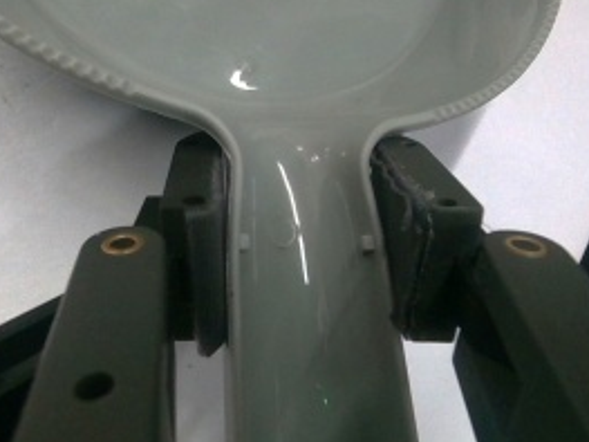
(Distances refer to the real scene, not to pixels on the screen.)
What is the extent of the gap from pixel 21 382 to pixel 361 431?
0.171ft

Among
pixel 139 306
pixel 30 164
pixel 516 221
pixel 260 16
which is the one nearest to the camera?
pixel 139 306

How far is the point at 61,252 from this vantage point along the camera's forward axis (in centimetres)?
10.9

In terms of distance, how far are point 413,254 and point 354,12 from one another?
87 mm

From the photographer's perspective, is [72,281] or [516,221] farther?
[516,221]

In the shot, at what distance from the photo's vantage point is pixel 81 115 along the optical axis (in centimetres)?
11.8

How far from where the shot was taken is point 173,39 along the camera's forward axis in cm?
12.2

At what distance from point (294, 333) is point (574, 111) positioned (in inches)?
5.56

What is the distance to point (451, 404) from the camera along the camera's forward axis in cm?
13.3

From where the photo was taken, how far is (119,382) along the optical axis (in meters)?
0.05

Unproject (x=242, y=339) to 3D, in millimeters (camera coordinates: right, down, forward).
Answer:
(-9, 21, 86)

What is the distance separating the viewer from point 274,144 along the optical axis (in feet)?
0.34

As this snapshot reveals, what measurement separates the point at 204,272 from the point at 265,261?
0.042 feet

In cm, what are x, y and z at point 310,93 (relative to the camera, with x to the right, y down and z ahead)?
(0.4, -3.4, 12.8)

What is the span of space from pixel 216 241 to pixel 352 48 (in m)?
0.08

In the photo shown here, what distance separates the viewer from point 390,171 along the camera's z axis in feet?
0.32

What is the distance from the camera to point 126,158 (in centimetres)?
11.9

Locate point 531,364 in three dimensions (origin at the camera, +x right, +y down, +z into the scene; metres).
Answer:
(0.029, 0.018, 0.062)

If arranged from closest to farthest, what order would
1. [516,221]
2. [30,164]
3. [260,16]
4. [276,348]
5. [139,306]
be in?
[139,306], [276,348], [30,164], [260,16], [516,221]

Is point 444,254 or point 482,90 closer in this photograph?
point 444,254

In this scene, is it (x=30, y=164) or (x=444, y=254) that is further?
(x=30, y=164)

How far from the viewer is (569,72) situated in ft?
0.58
